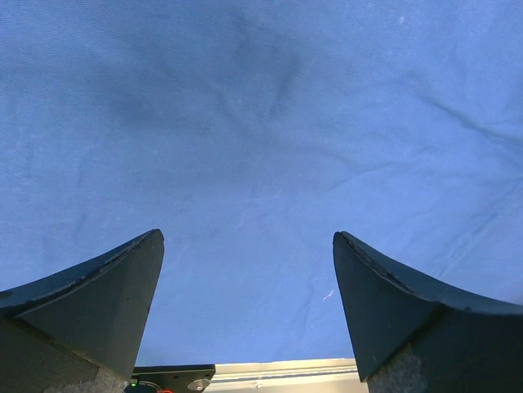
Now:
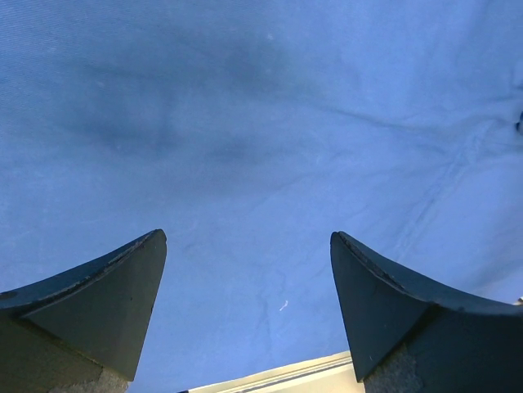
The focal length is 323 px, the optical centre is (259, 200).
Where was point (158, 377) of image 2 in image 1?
[194, 344]
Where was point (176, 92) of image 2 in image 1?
[303, 58]
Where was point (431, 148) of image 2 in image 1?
[510, 160]
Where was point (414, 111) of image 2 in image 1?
[506, 118]
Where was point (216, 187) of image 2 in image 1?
[307, 159]
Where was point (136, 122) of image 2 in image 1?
[259, 80]
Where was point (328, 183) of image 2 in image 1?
[405, 177]
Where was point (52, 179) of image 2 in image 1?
[169, 122]
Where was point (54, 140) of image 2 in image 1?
[184, 84]
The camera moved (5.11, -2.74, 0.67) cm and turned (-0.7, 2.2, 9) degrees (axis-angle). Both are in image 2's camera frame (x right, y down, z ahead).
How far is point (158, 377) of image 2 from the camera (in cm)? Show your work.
Match in image 1: (194, 344)
Lens distortion: small
With the camera's turn undone = (194, 344) rotated by (0.7, -2.2, -9) degrees = (205, 350)
Shift in x = 205 − 158 = 47 px
Pixels from centre = 205 − 259 = -54 px
Depth = (focal length × move right − pixels from centre × move ahead) ÷ shift = (323 × 5.11 − (-54) × 0.67) ÷ 47 = (1650.53 − (-36.18)) ÷ 47 = 1686.71 ÷ 47 = 35.9 cm
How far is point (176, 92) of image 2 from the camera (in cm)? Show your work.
Match in image 1: (303, 58)
Lens distortion: small
With the camera's turn undone = (303, 58) rotated by (0.7, -2.2, -9) degrees = (268, 50)
Shift in x = 268 − 176 = 92 px
Pixels from centre = 268 − 259 = 9 px
Depth = (focal length × move right − pixels from centre × move ahead) ÷ shift = (323 × 5.11 − 9 × 0.67) ÷ 92 = (1650.53 − 6.03) ÷ 92 = 1644.5 ÷ 92 = 17.9 cm
